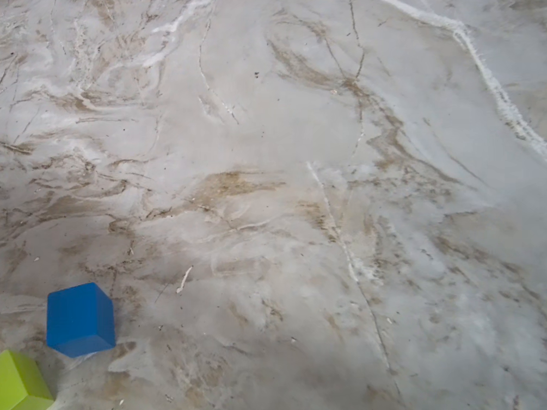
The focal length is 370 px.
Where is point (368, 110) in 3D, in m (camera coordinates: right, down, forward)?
(0.065, -0.064, 0.304)

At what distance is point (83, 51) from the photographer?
0.346 meters

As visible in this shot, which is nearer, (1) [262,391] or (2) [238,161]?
(1) [262,391]

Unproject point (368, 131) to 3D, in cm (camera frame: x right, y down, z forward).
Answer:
(6.3, -4.8, 29.3)

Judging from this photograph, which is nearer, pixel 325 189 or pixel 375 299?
pixel 375 299

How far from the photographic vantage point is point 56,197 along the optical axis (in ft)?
0.842

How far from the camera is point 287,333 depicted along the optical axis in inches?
8.42

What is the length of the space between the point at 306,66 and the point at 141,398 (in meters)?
0.269

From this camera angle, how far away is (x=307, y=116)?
301 millimetres

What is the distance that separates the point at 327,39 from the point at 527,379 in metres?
0.264

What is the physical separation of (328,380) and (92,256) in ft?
0.542

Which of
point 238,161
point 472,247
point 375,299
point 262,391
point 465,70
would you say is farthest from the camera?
point 465,70

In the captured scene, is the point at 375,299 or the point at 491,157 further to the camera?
the point at 491,157

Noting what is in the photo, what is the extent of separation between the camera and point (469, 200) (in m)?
0.265

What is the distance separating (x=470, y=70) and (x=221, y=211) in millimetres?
211

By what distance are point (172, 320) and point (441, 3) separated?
33.3cm

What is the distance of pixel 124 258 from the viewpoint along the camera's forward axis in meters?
0.233

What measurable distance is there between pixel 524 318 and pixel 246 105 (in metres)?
0.216

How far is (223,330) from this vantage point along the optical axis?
0.694 feet

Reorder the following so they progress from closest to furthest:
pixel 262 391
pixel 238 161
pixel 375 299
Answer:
pixel 262 391 < pixel 375 299 < pixel 238 161

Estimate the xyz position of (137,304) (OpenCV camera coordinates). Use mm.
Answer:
(-86, 59, 216)

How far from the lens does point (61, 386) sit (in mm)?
188

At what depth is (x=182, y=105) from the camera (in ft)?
1.006
